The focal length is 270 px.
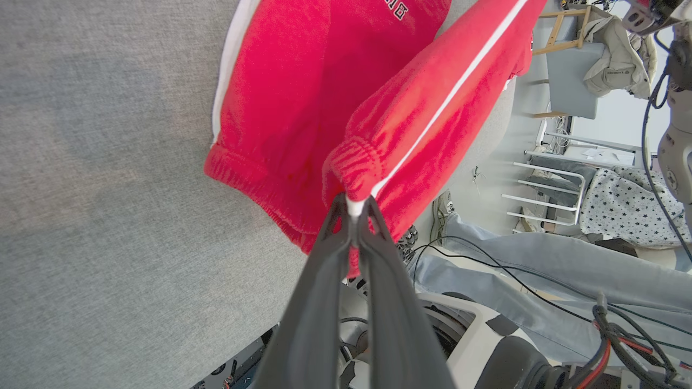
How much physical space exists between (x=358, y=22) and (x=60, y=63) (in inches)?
7.44

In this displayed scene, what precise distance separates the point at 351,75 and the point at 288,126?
0.227 feet

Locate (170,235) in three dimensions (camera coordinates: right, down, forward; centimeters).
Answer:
(-10.7, 3.0, 15.8)

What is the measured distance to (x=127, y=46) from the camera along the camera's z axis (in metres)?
0.125

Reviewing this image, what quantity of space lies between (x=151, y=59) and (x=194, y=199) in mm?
80

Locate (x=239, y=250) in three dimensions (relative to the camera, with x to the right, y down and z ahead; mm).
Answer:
(-79, 48, 195)

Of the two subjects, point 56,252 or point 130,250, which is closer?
point 56,252

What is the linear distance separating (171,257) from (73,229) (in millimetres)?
51

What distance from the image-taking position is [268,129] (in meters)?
0.181

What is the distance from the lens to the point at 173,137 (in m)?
0.147

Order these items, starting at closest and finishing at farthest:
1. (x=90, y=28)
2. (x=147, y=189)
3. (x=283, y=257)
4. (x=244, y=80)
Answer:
(x=90, y=28) → (x=147, y=189) → (x=244, y=80) → (x=283, y=257)

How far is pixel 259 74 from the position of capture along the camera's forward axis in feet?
0.557

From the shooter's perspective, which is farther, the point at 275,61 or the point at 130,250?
the point at 275,61

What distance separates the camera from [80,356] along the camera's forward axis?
0.140 meters

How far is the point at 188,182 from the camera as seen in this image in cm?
15.8

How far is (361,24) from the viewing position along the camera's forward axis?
0.215 m

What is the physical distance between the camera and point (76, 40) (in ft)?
0.364
